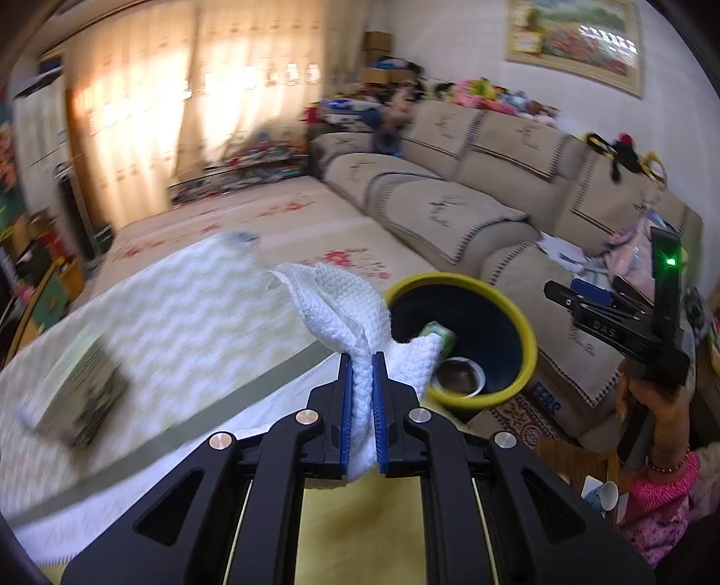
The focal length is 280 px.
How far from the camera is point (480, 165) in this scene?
142.0 cm

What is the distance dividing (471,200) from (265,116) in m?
2.089

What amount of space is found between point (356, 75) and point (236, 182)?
161.4 cm

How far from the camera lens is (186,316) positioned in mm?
278

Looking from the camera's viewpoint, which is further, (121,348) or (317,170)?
(317,170)

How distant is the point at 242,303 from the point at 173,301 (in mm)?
96

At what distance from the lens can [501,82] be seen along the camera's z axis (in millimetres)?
1272

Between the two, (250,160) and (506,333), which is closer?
(506,333)

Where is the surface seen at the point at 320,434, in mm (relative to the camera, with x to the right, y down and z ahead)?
(-11, 39, 71)

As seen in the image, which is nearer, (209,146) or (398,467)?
(398,467)

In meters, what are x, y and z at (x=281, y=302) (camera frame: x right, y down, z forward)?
(-0.085, 0.006, 0.304)

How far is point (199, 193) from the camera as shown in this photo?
197.9 centimetres

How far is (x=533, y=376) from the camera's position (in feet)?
2.828

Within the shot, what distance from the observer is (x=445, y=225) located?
1102 mm

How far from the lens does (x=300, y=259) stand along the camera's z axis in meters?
1.287

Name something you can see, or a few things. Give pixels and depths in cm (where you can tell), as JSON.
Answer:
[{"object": "crumpled white embossed paper towel", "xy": [346, 310], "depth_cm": 14.7}, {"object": "blurred printed carton", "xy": [85, 396]}]

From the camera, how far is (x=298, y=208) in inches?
68.02

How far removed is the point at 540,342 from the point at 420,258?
71.3 cm
